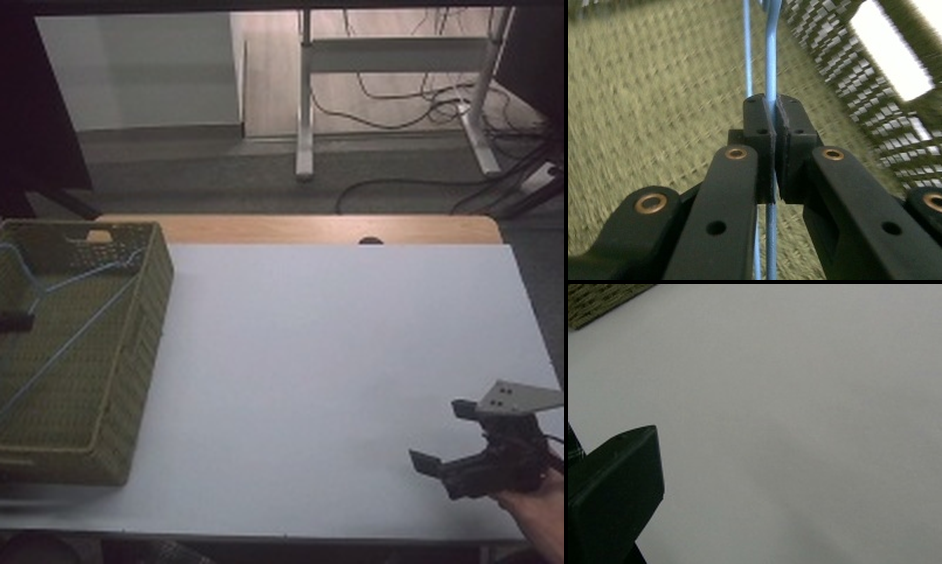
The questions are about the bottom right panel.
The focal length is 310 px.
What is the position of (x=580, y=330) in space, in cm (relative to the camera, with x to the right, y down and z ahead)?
(-21.0, -11.3, 38.4)

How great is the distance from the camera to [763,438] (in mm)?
236

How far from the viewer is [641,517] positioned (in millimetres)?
82

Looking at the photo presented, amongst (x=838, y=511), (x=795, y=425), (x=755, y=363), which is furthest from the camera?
(x=755, y=363)

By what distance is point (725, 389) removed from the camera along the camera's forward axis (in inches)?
10.83

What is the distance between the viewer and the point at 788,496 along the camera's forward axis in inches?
8.09

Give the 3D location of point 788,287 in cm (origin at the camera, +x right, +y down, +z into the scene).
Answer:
(3.8, -15.4, 34.0)

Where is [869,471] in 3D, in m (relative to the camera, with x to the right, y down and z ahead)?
(0.078, 0.032, 0.201)

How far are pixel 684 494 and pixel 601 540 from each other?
0.16m

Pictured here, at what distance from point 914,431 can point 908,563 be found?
8.9 centimetres

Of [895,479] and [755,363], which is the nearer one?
[895,479]

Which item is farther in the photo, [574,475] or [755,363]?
[755,363]

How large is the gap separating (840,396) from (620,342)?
25.5 cm

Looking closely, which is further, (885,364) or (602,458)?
(885,364)

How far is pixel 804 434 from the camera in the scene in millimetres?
229

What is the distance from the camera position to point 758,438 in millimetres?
237

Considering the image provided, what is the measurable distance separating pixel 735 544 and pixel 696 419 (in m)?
0.11

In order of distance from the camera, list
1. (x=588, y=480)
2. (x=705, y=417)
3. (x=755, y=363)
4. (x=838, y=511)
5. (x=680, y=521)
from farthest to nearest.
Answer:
(x=755, y=363)
(x=705, y=417)
(x=680, y=521)
(x=838, y=511)
(x=588, y=480)

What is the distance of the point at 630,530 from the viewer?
3.03 inches

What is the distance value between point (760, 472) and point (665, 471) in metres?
0.08

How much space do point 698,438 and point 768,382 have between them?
3.02 inches

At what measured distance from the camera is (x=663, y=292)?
0.39 metres

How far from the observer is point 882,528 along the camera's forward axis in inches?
7.04
